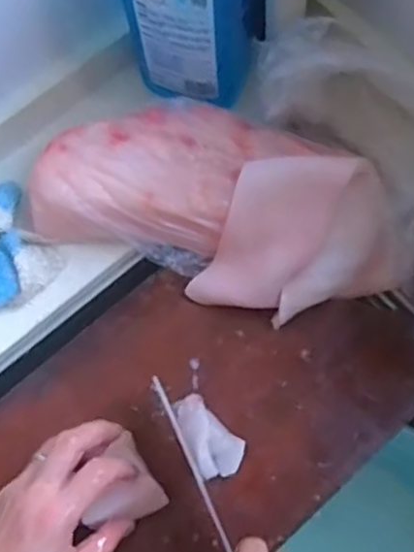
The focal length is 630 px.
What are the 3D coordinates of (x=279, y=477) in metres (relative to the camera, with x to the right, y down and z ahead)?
(0.059, 0.163, 0.500)

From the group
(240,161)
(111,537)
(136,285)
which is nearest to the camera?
(111,537)

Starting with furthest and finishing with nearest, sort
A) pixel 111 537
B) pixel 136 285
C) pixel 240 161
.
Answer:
pixel 136 285
pixel 240 161
pixel 111 537

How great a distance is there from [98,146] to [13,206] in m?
0.092

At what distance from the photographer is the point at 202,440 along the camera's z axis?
0.500 m

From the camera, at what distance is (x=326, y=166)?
47.7 cm

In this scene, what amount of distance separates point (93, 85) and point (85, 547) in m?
0.387

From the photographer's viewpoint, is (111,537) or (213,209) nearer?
(111,537)

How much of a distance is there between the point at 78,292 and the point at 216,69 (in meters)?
0.222

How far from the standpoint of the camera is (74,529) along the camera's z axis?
0.429 meters

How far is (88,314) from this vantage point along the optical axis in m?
0.552

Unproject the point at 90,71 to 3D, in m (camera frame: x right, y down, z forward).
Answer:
(-0.103, -0.181, 0.566)

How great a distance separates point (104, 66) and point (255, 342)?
279 mm

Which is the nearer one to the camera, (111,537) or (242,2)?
(111,537)

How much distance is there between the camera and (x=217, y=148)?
0.504 m

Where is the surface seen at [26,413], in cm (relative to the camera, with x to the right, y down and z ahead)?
(-15.1, 11.6, 53.0)

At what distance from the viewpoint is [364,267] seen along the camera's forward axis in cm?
51.3

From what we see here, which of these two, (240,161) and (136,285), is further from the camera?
(136,285)

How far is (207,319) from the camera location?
1.788ft

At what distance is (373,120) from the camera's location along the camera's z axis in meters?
0.537

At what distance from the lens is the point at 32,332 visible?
0.540 metres

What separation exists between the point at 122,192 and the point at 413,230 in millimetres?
227
